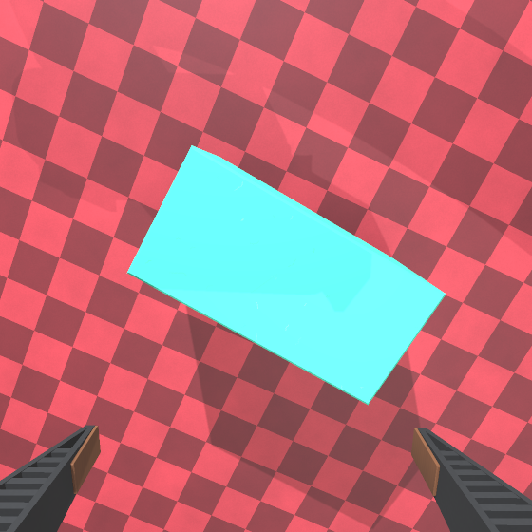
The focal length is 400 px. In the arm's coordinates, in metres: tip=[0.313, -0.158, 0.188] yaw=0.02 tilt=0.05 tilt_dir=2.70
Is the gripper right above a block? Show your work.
Block: at (283, 275)
Spot straight below the gripper: (268, 297)
Gap right in the picture ≈ 0.008 m
Gap up in the picture ≈ 0.035 m
Picture right, in the arm's axes = (cos(yaw), sin(yaw)) = (cos(0.02), sin(0.02)) = (1.000, 0.020)
Picture up, in the arm's axes = (-sin(yaw), cos(yaw)) = (-0.020, 1.000)
Move = gap right × picture right + gap up × picture up = 0.008 × (1.000, 0.020) + 0.035 × (-0.020, 1.000) = (0.007, 0.035) m
Goal = tip + move = (0.313, -0.158) + (0.007, 0.035) = (0.320, -0.123) m
Distance to move = √(0.007² + 0.035²) = 0.036 m
Lined up (within 0.02 m)? 0.036 ≥ 0.02, so no
